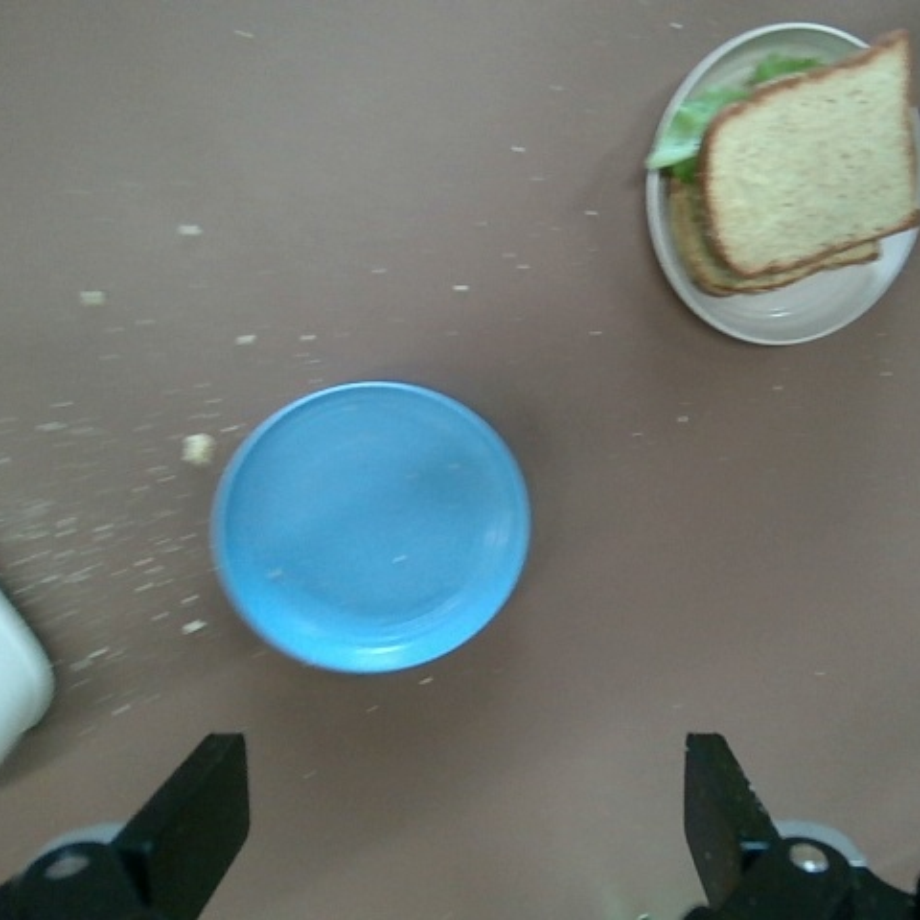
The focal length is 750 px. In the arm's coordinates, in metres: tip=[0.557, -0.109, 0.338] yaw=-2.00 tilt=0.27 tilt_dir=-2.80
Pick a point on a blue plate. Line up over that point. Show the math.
Blue plate: pixel (370, 516)
Going straight down, the gripper lands at: (399, 424)
Error right in the picture ≈ -0.023 m
Error up in the picture ≈ -0.062 m
Picture right, in the arm's axes = (cos(yaw), sin(yaw)) = (cos(-2.00), sin(-2.00)) = (-0.416, -0.909)
Picture up, in the arm's axes = (-sin(yaw), cos(yaw)) = (0.909, -0.416)
Move = error right × picture right + error up × picture up = -0.023 × (-0.416, -0.909) + (-0.062) × (0.909, -0.416) = (-0.047, 0.047) m
New position = tip + move = (0.557, -0.109) + (-0.047, 0.047) = (0.510, -0.062) m
Distance to move = √((-0.047)² + 0.047²) = 0.066 m
Lined up before the move (within 0.02 m)? 0.066 ≥ 0.02, so no
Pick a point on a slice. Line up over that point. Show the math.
Slice: pixel (805, 173)
Going straight down, the gripper lands at: (399, 424)
Error right in the picture ≈ 0.249 m
Error up in the picture ≈ 0.149 m
Picture right, in the arm's axes = (cos(yaw), sin(yaw)) = (cos(-2.00), sin(-2.00)) = (-0.416, -0.909)
Picture up, in the arm's axes = (-sin(yaw), cos(yaw)) = (0.909, -0.416)
Move = error right × picture right + error up × picture up = 0.249 × (-0.416, -0.909) + 0.149 × (0.909, -0.416) = (0.032, -0.288) m
New position = tip + move = (0.557, -0.109) + (0.032, -0.288) = (0.589, -0.397) m
Distance to move = √(0.032² + (-0.288)²) = 0.290 m
Lined up before the move (within 0.02 m)? 0.290 ≥ 0.02, so no
